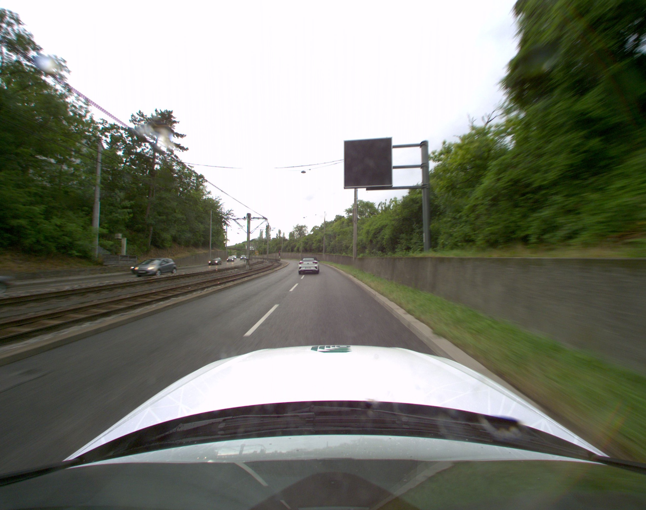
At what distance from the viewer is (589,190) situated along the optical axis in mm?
5053

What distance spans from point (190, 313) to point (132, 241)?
1185 inches

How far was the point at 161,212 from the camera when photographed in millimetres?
30247

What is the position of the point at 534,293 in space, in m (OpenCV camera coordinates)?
(3.24, 0.62, 3.77)

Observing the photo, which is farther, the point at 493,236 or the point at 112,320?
the point at 493,236

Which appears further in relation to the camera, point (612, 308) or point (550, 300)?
point (550, 300)

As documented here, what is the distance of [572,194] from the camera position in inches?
220

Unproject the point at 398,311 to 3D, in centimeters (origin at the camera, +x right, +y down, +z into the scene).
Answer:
(176, 140, 596)

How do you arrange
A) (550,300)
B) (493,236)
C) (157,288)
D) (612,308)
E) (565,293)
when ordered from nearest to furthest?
(612,308) → (565,293) → (550,300) → (493,236) → (157,288)

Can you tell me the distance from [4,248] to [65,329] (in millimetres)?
19953

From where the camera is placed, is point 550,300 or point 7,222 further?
point 7,222

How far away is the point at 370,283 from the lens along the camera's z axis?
1142cm

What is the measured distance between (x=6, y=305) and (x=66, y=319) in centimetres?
310

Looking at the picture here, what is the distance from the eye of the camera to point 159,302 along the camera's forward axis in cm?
770

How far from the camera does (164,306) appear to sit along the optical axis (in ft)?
23.8

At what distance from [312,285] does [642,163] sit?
11.0 m

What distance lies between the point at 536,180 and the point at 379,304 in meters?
5.01

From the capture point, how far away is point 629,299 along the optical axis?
261 cm

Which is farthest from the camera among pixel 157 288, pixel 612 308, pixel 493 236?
pixel 157 288

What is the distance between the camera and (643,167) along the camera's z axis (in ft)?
14.3

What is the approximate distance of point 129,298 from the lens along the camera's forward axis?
9482 millimetres

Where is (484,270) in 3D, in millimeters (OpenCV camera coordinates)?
(3278, 358, 5056)

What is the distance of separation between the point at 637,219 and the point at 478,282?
2563mm
